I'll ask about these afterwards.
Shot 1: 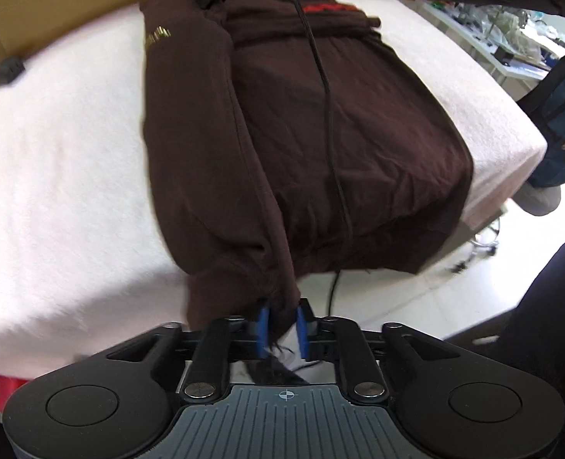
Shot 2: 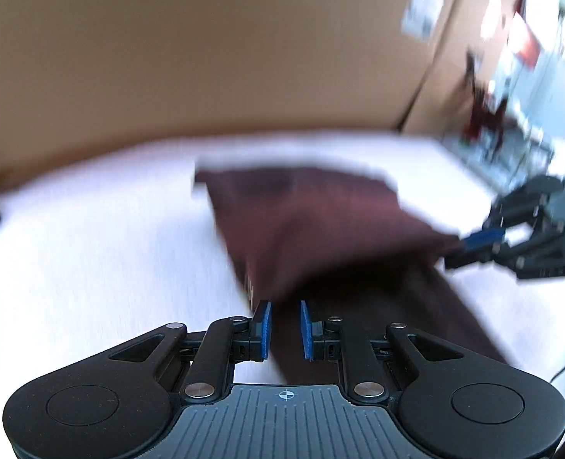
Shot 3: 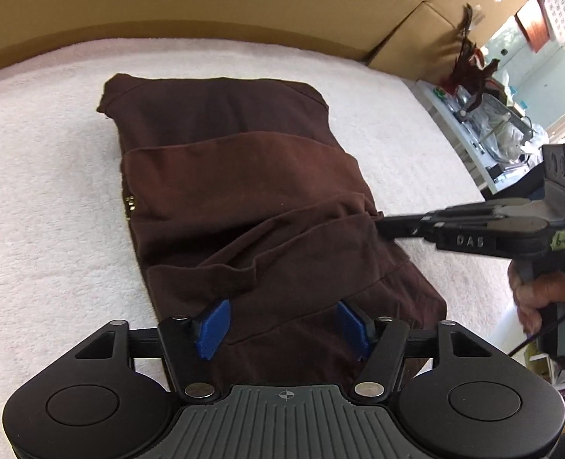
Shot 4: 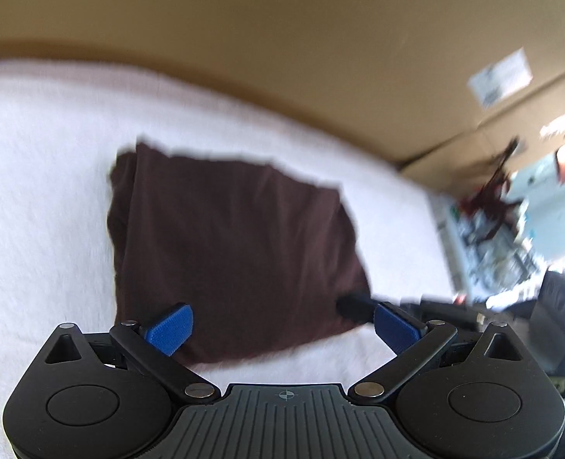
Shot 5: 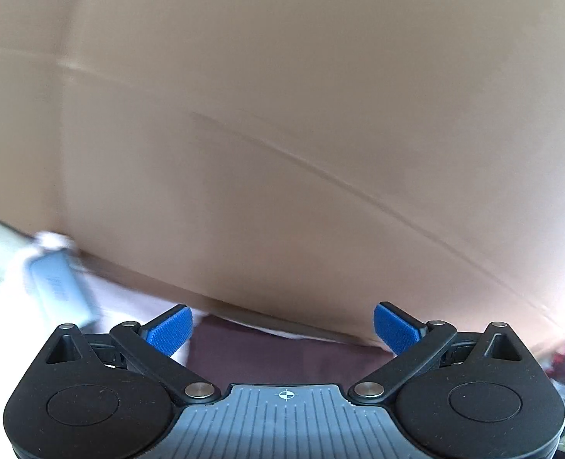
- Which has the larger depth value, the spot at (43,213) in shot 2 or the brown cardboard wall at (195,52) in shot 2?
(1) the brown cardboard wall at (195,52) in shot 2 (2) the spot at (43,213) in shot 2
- 1
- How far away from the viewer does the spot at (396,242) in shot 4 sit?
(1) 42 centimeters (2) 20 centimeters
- 1
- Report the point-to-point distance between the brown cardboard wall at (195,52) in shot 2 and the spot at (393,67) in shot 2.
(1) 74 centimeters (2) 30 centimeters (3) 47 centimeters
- 2
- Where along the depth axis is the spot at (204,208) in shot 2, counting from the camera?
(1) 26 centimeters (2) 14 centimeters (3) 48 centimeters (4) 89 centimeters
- 1
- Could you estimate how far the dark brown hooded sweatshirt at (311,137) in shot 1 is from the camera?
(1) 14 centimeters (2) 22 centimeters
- 2
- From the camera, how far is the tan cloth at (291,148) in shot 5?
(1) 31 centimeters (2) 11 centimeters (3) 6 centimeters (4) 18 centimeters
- 4
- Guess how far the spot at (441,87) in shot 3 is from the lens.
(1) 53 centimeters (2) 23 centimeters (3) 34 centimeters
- 1
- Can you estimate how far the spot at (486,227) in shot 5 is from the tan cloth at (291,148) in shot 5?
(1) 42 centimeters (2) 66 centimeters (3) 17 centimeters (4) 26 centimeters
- 3
